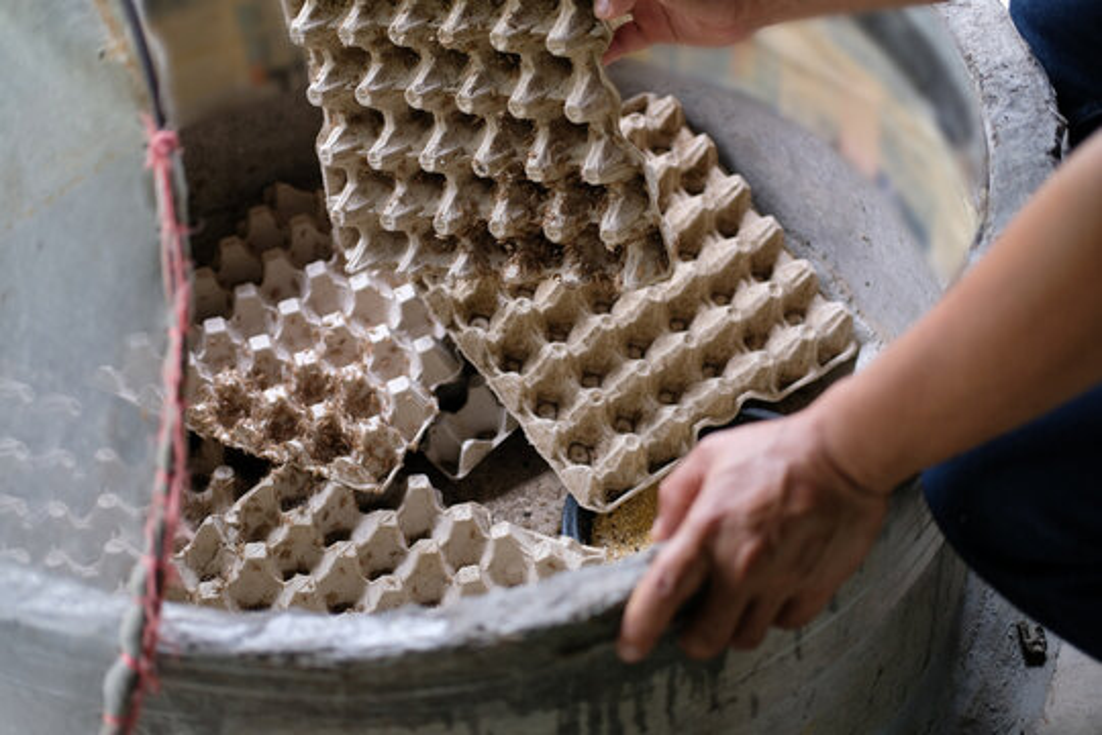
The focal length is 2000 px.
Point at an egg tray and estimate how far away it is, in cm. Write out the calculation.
Location: (656, 333)
Edge pixels: (517, 415), (782, 243)
Size in pixels = √((782 - 517)² + (415 - 243)²) = 316 px
Real size ≈ 27.0 cm
Distance = focal length × real size / size in pixels = 2000 × 27.0 / 316 = 170.9 cm
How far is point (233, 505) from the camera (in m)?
1.689
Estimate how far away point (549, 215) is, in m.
1.533
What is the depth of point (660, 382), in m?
1.716
